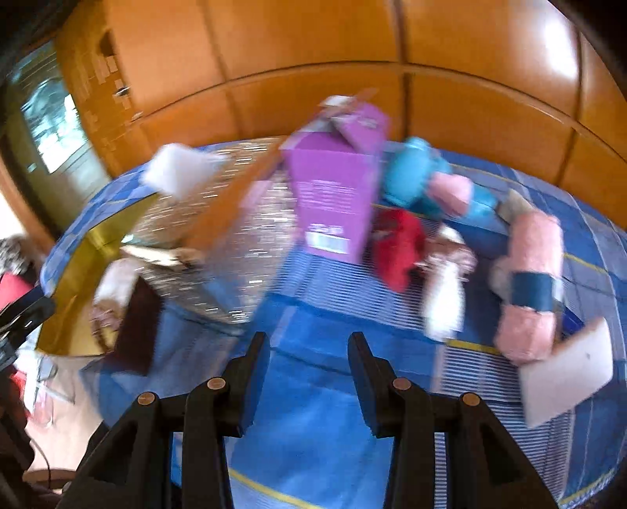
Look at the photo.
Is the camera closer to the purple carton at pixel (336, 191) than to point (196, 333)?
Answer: Yes.
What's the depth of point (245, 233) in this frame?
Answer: 15.5 centimetres.
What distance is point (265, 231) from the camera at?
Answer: 17.3 centimetres.
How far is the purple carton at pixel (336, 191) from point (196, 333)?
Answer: 17.5 centimetres.
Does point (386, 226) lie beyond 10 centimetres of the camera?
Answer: Yes.
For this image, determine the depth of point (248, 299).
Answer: 17.0 centimetres.
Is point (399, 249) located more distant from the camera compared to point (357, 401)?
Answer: Yes.
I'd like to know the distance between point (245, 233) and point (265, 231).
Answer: 2.2 centimetres.
